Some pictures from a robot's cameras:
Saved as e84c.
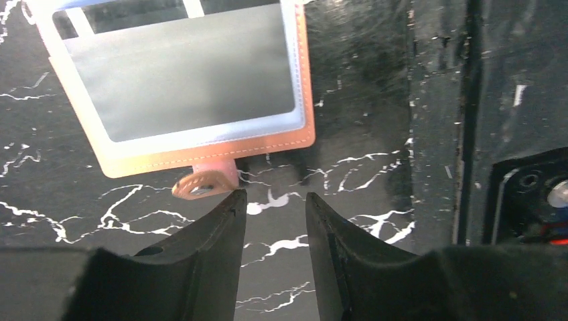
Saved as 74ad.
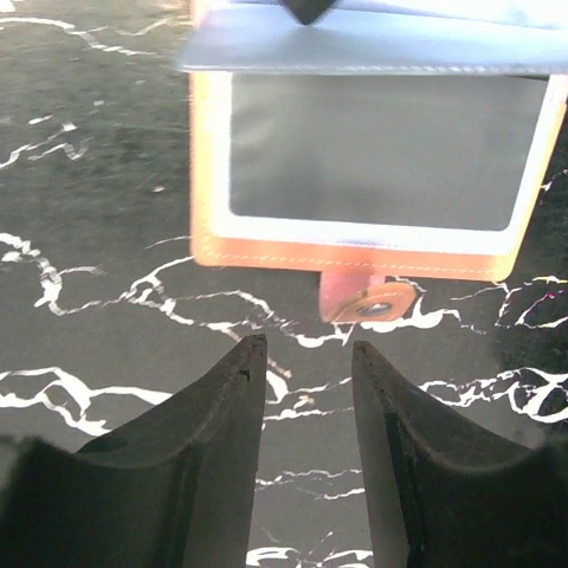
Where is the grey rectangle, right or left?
Right.
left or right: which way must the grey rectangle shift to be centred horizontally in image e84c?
Right.
